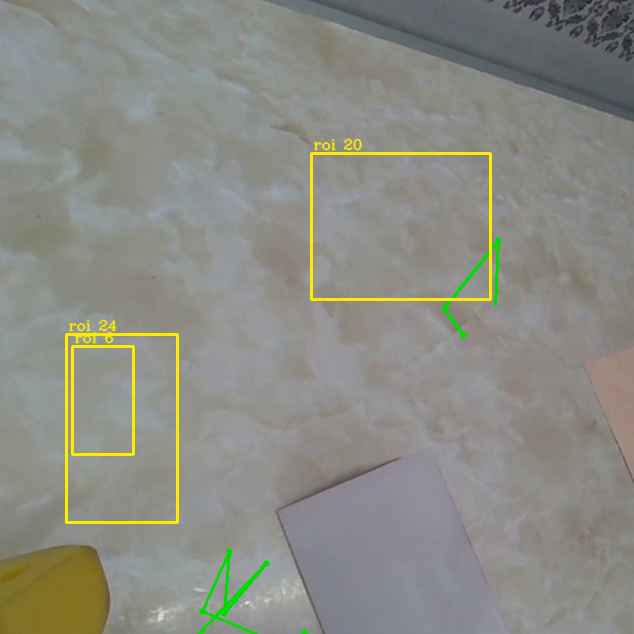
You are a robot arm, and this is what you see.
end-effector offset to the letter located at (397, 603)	left 0.1 centimeters, then down 18.4 centimeters, then forward 16.2 centimeters
